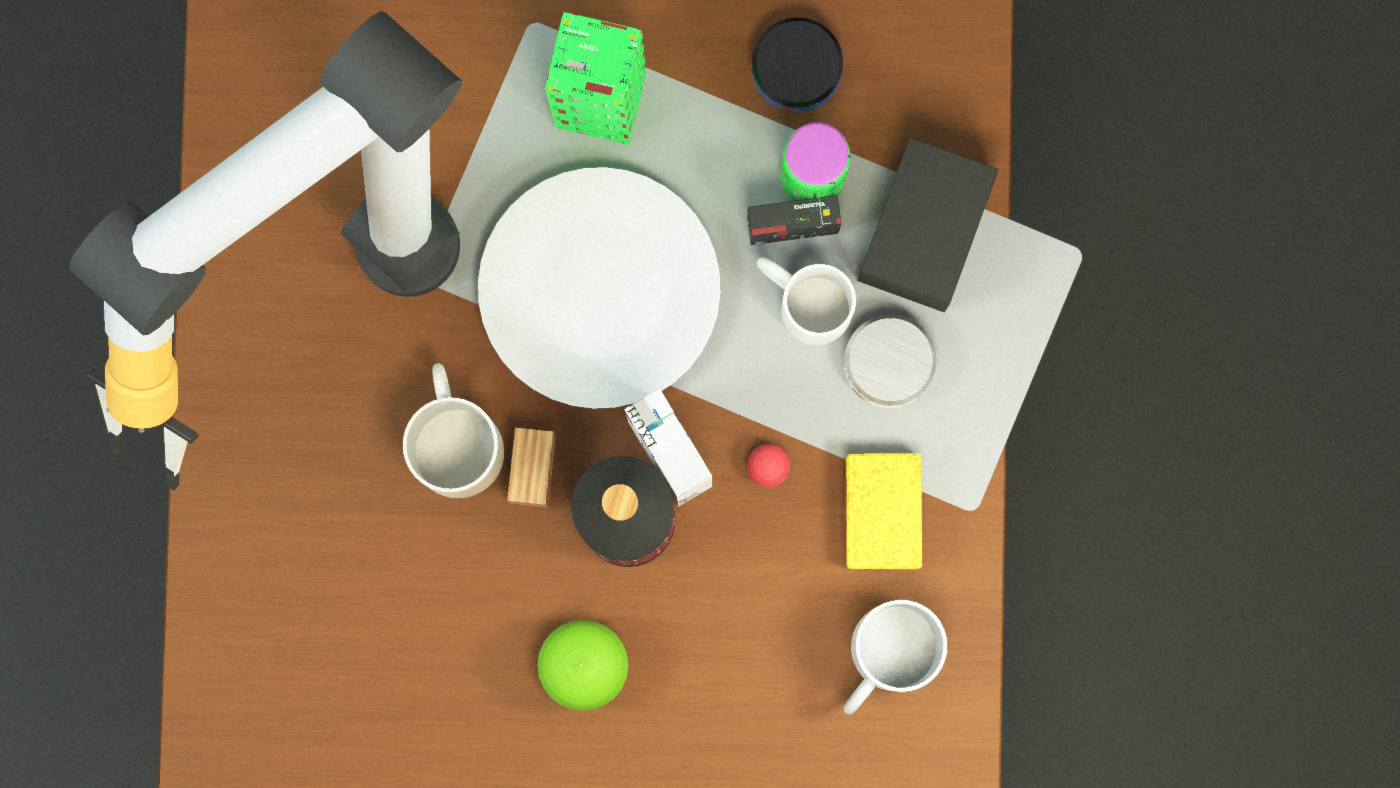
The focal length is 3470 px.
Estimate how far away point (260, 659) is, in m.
3.22
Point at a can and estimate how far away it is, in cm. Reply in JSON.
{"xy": [890, 361], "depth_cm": 320.8}
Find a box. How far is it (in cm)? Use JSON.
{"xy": [596, 78], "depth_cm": 304.5}
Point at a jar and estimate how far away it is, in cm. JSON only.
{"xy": [814, 162], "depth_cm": 311.6}
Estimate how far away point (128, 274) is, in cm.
273.0
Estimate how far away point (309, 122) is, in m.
2.64
